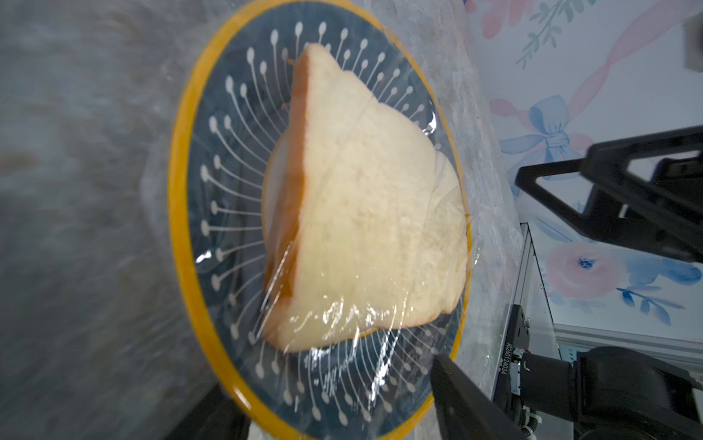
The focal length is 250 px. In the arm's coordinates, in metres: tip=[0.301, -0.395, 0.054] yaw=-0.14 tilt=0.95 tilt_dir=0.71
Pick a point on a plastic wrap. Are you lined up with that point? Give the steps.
Plastic wrap: pixel (343, 316)
Spot straight below the gripper: (293, 342)
Offset right in the picture ≈ -0.006 m (measured in the arm's xy plane; from this camera angle, the point appears right of the landing spot)
Offset up in the picture ≈ 0.017 m
Picture right, in the arm's axes = (cos(yaw), sin(yaw)) = (cos(-0.14), sin(-0.14)) = (0.990, -0.140)
Picture up, in the arm's axes = (-sin(yaw), cos(yaw)) = (0.140, 0.990)
Move = offset right × picture right + offset up × picture up = -0.006 × (0.990, -0.140) + 0.017 × (0.140, 0.990) = (-0.004, 0.018) m
New position = tip + move = (0.301, -0.395) + (-0.004, 0.018) = (0.297, -0.377) m
Length of the move = √((-0.004)² + 0.018²) = 0.018 m
Lined up (within 0.02 m)? 0.018 < 0.02, so yes
